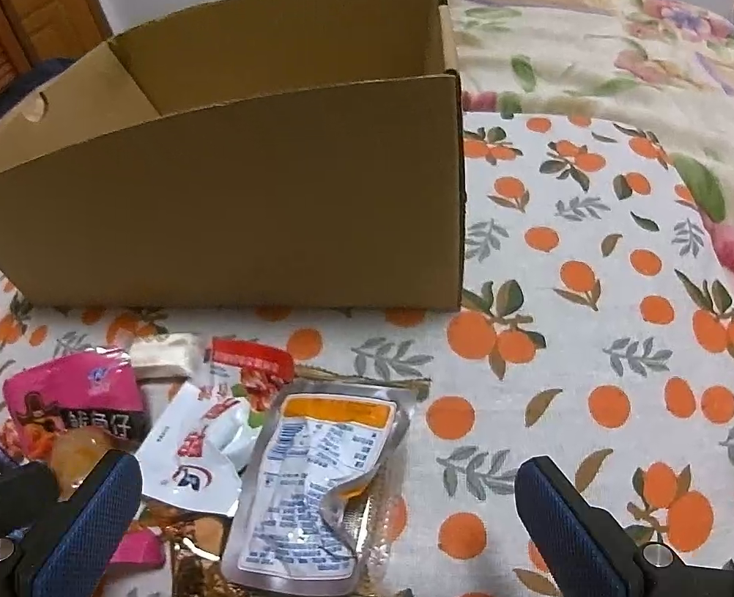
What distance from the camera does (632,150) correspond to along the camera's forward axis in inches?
11.47

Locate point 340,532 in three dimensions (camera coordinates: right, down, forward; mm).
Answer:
(-8, 75, 132)

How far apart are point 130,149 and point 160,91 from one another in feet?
0.926

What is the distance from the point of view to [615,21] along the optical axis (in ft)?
1.907

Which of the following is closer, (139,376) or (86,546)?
(86,546)

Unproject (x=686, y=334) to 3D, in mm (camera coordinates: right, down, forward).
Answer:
(170, 16, 196)

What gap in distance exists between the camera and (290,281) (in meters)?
0.221

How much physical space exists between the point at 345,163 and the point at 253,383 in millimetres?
108

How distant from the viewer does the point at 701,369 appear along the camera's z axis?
0.595ft

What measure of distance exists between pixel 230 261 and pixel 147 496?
0.118 metres

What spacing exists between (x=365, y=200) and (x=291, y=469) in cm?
10.5

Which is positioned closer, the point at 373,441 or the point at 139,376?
the point at 373,441

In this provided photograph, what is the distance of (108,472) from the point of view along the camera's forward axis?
0.289ft

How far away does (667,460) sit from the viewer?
0.159 metres

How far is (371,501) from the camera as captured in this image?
0.147 meters

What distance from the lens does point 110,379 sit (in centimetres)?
19.0

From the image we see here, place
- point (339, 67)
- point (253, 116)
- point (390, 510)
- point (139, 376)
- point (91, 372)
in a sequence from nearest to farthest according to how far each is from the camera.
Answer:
point (253, 116) < point (390, 510) < point (91, 372) < point (139, 376) < point (339, 67)

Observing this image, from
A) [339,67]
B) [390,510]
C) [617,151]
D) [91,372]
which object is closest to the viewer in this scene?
[390,510]

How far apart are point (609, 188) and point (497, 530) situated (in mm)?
231

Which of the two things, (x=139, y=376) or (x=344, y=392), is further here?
(x=139, y=376)

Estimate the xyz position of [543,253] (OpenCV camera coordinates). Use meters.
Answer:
(0.101, -0.027, 0.244)

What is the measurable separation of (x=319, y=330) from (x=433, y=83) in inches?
5.44

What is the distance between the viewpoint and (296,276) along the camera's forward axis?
21.7cm
